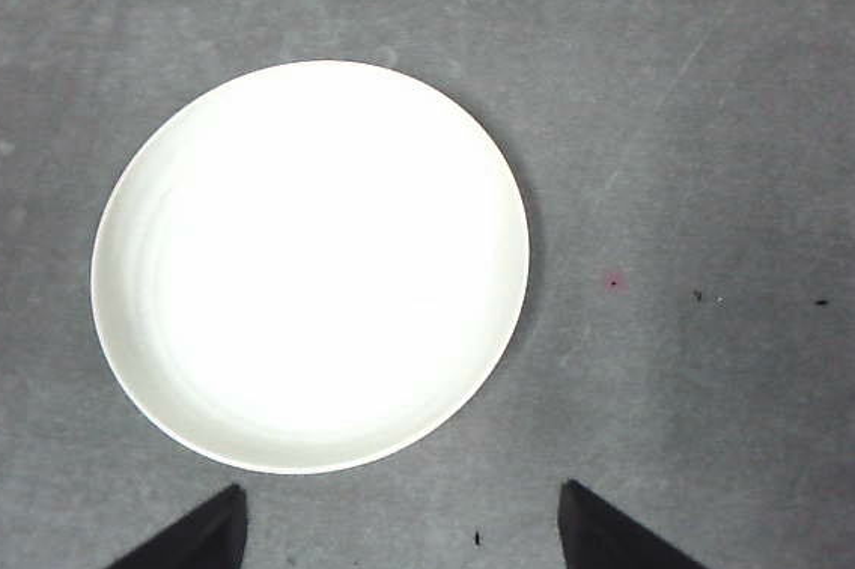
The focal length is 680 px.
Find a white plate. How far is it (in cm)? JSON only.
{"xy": [309, 268], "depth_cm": 33.2}
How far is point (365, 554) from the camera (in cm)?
29.6
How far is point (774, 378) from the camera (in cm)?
30.1
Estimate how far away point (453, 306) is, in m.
0.32
